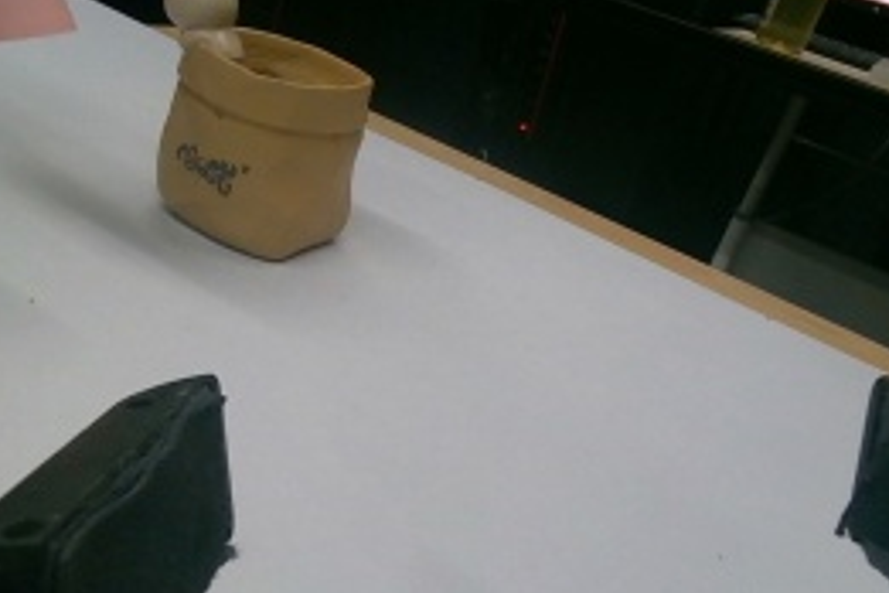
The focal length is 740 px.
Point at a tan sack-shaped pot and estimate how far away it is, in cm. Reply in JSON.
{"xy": [263, 155], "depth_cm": 29.3}
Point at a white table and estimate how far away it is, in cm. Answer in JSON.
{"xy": [522, 465], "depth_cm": 24.7}
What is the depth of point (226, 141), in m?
0.293
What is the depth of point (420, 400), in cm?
26.3
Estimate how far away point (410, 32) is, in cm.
173.2
